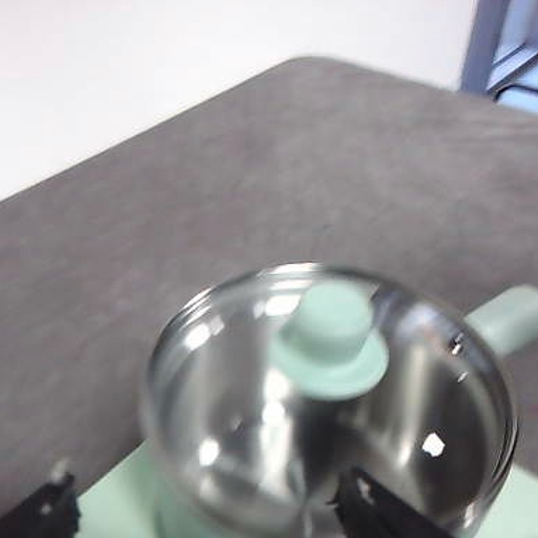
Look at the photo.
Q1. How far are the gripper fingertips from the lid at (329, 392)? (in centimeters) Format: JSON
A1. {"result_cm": 13.7}

